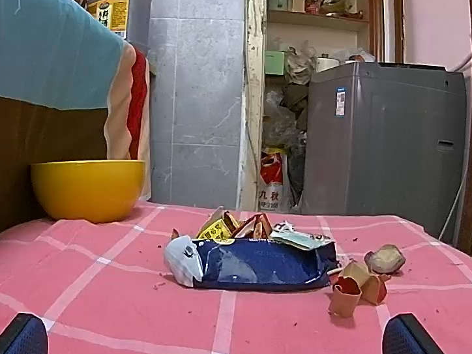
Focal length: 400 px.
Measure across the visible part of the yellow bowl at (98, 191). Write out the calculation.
Actual size ≈ 11.7 cm
Opposite edges: (34, 191), (140, 191)
Apparent size = 140 - 34 = 106 px
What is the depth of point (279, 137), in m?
1.875
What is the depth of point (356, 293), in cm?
23.5
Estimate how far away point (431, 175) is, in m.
1.269
